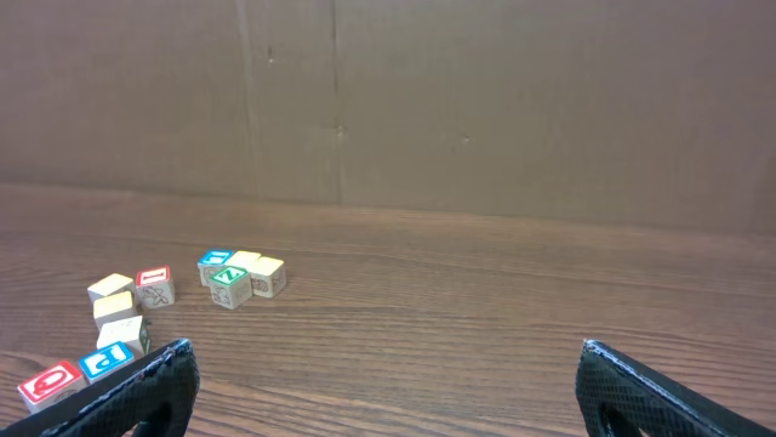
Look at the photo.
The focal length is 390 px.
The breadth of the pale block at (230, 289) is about 39 mm.
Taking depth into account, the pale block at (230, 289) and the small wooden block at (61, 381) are 146 mm apart.
